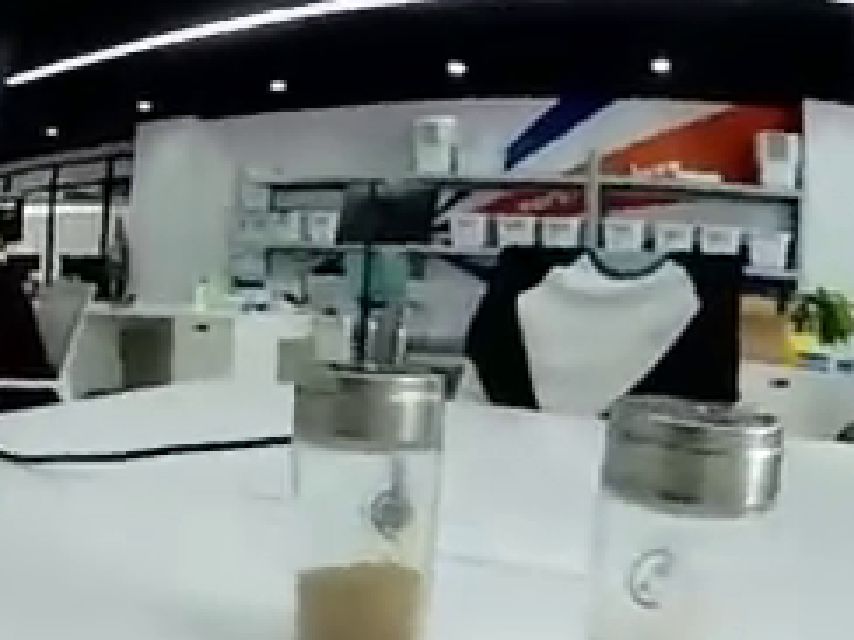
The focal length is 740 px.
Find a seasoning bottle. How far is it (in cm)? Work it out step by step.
Pixel: (372, 421)
Edges: (302, 535), (432, 535)
Size in the image = 432 − 302 = 130 px
Actual size ≈ 4.5 cm
Depth = focal length × actual size / size in the image = 740 × 4.5 / 130 = 25.6 cm
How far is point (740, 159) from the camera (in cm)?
448.1
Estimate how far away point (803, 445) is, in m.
0.845
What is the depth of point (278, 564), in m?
0.394
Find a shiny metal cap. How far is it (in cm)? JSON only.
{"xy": [680, 456], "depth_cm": 18.6}
